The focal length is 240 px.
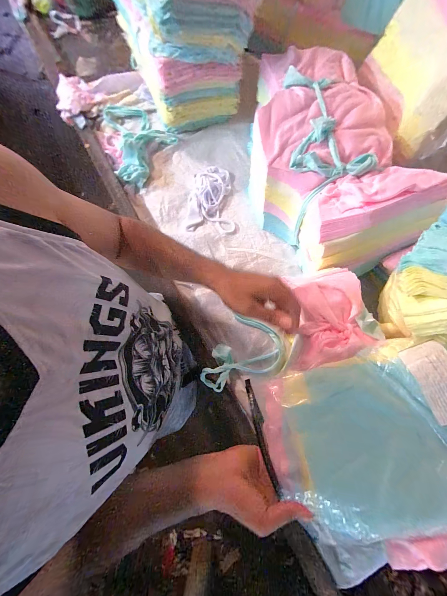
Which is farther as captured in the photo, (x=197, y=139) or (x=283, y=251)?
(x=197, y=139)

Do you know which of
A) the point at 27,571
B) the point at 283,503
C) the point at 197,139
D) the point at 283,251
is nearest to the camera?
the point at 27,571

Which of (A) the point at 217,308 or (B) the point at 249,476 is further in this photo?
(A) the point at 217,308

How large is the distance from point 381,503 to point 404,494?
3.2 centimetres

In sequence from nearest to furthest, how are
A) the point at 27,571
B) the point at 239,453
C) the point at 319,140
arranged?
the point at 27,571, the point at 239,453, the point at 319,140

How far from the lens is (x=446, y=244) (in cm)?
29.9

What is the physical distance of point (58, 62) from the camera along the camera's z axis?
0.808 m

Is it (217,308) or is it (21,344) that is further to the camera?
(217,308)

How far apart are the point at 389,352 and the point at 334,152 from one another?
39.5 cm

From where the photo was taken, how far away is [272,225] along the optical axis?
581 mm

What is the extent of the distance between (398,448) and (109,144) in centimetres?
94.2

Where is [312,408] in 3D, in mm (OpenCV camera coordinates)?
(126, 156, 334)

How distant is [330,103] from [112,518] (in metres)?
0.804

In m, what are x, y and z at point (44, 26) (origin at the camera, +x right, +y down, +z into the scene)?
(-0.621, -0.944, 0.810)

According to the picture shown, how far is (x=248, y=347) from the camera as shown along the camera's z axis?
1.763ft

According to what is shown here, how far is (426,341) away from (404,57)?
25.71 inches

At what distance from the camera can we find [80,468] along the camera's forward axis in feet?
0.713

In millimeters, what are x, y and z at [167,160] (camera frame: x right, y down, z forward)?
(-159, -390, 664)

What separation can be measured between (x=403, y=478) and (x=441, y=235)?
1.041 feet

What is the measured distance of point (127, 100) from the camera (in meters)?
0.700

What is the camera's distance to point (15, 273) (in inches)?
7.45

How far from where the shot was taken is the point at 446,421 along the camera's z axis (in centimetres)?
28.4

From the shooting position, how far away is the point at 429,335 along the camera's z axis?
0.996 ft
